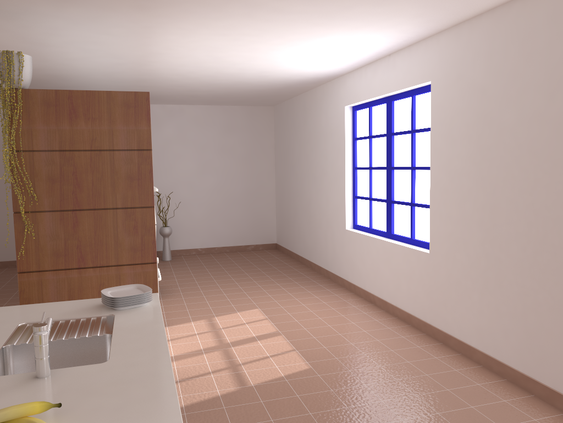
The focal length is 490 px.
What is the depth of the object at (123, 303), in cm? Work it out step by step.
Opposite edges: (101, 301), (151, 300)
Physical size ≈ 24.9 cm
Apparent size = sqrt((151 - 101)^2 + (301 - 300)^2) = 50 px
Depth = focal length * physical size / apparent size = 490 * 24.9 / 50 = 244.0 cm
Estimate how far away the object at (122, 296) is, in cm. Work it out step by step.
Opposite edges: (102, 295), (151, 292)
Physical size ≈ 25.0 cm
Apparent size = sqrt((151 - 102)^2 + (295 - 292)^2) = 49 px
Depth = focal length * physical size / apparent size = 490 * 25.0 / 49 = 250.0 cm
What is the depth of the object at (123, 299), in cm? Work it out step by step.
Opposite edges: (102, 301), (152, 299)
Physical size ≈ 25.1 cm
Apparent size = sqrt((152 - 102)^2 + (301 - 299)^2) = 50 px
Depth = focal length * physical size / apparent size = 490 * 25.1 / 50 = 246.0 cm
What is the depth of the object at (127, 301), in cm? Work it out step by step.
Opposite edges: (102, 301), (152, 299)
Physical size ≈ 25.1 cm
Apparent size = sqrt((152 - 102)^2 + (301 - 299)^2) = 50 px
Depth = focal length * physical size / apparent size = 490 * 25.1 / 50 = 246.0 cm
